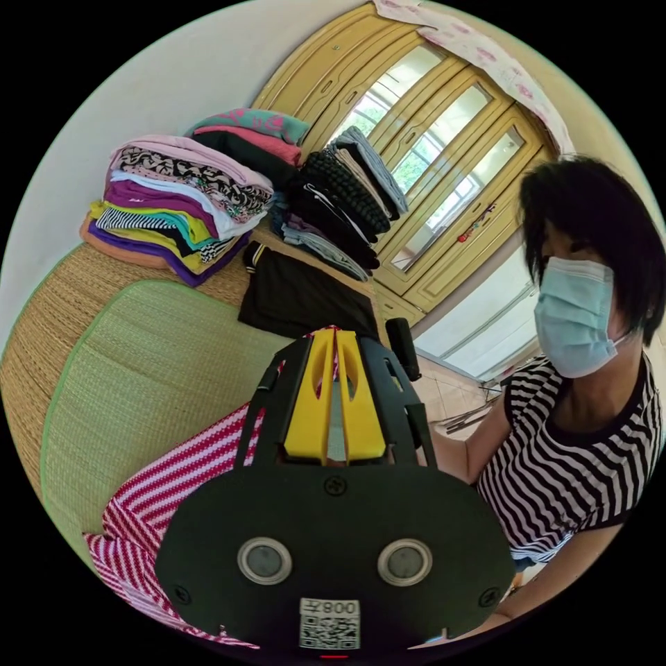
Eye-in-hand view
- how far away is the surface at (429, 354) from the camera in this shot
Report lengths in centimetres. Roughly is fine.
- Its depth is about 203 cm.
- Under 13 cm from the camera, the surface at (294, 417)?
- Yes
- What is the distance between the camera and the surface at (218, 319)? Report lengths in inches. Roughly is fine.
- Looks like 13 in.
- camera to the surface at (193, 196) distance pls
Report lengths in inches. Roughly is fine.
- Approximately 9 in.
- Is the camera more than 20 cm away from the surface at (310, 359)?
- No
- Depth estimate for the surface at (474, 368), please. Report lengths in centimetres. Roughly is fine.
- The depth is 238 cm.
